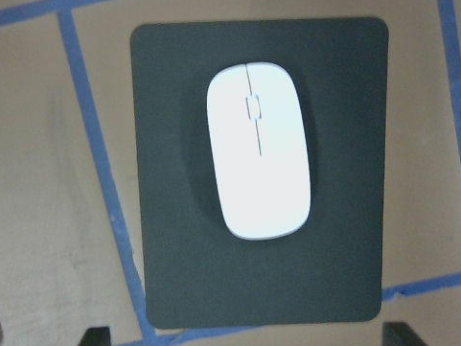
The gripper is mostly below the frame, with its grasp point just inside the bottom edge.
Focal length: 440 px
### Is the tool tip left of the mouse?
yes

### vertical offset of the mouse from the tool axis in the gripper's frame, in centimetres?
8.2 cm up

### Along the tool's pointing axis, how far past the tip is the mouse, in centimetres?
approximately 11.6 cm

